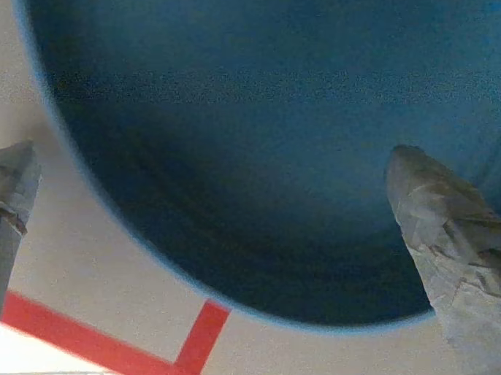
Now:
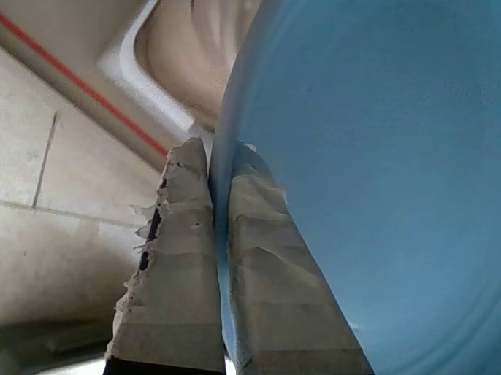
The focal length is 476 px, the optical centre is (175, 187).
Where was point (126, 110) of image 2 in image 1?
hidden
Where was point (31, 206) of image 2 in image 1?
out of view
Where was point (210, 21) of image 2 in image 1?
out of view
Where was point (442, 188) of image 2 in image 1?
out of view
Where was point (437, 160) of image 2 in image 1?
out of view
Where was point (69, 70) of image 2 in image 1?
out of view
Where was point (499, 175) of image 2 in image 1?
out of view
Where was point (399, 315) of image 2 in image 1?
out of view
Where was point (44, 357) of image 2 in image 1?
out of view
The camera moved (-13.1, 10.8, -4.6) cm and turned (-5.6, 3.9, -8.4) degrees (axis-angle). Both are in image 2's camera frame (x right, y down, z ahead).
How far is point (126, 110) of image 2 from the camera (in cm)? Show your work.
Match in image 1: hidden, so can't triangulate
Depth by eye ≈ 56.9 cm
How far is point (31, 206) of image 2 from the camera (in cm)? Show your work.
Match in image 1: out of view, so can't triangulate
Depth by eye ≈ 62.9 cm
